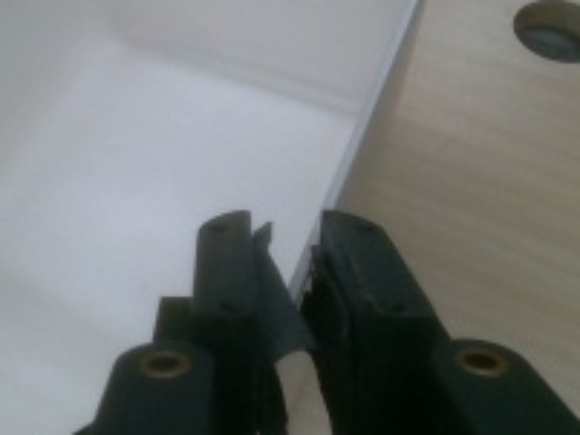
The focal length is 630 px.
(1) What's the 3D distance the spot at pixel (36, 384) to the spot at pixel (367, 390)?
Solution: 19.8 cm
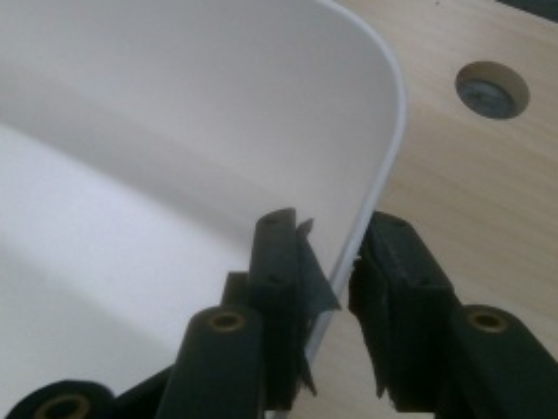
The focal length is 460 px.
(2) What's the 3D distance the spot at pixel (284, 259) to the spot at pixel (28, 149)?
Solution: 24.6 cm
